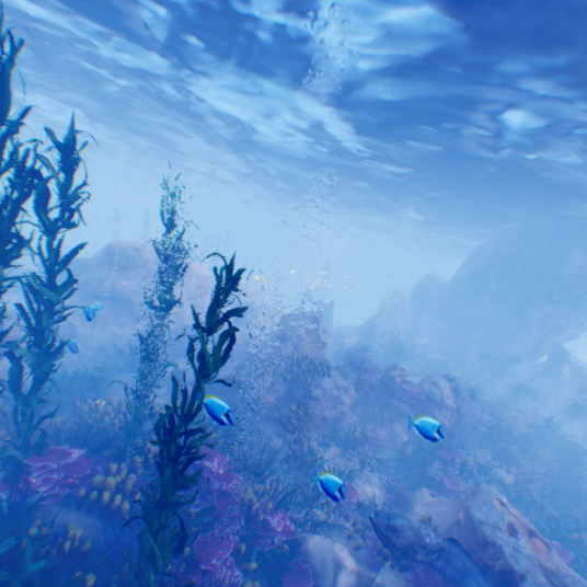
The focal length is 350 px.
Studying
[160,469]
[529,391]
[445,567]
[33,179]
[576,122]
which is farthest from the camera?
[529,391]

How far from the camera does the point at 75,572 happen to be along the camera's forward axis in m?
6.29

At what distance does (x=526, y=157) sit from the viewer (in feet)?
45.6

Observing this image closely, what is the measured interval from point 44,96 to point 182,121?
32.4 ft

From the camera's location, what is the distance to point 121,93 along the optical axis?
61.7 feet

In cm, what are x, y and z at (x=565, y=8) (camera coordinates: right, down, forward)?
(562, -587, 711)

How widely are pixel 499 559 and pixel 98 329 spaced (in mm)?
17825

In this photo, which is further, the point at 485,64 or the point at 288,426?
the point at 288,426

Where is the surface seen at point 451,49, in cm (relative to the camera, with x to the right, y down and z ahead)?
(417, -639, 916)

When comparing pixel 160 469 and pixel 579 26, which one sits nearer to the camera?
pixel 160 469

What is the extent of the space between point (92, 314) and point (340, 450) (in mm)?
8819

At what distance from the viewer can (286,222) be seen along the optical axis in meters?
58.8

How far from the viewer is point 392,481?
11.5 meters

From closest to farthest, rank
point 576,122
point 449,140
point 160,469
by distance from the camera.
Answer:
point 160,469 → point 576,122 → point 449,140

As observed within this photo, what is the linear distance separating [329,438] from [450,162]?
13556mm

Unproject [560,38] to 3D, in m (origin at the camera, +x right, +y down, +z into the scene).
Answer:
(6.11, -5.81, 7.89)

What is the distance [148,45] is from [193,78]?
6.67ft

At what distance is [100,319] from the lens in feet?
59.3

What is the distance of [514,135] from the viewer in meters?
12.5

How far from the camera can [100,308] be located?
1336 cm

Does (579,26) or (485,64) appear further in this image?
(485,64)

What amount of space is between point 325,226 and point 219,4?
4110 centimetres

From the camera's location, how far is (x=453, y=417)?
13468 mm
